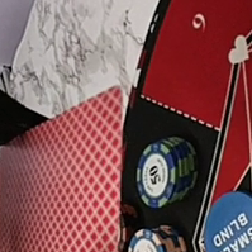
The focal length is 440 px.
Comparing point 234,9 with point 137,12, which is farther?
point 137,12

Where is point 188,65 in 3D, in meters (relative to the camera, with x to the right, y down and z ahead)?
(0.040, -0.039, 0.278)

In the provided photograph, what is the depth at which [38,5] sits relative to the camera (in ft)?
1.823

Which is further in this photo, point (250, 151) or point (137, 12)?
point (137, 12)

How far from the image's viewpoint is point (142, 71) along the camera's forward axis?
32.3cm

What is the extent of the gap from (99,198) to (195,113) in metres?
0.172

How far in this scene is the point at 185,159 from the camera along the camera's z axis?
0.258 meters

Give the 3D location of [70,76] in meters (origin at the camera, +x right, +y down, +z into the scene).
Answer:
(-0.057, -0.050, 0.442)

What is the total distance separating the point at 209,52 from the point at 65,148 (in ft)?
0.521

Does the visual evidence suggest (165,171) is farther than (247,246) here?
Yes

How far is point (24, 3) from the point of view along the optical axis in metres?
0.614

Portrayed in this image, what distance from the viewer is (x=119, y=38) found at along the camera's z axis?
1.183 ft

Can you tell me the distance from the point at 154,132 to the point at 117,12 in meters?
0.126

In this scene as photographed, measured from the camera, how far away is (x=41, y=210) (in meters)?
0.133

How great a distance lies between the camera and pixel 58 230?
4.76 inches

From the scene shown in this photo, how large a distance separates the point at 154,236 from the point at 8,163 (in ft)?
0.401

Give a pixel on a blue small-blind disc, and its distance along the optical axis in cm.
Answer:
(237, 236), 22.2 cm

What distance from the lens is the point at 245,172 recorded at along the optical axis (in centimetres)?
22.8
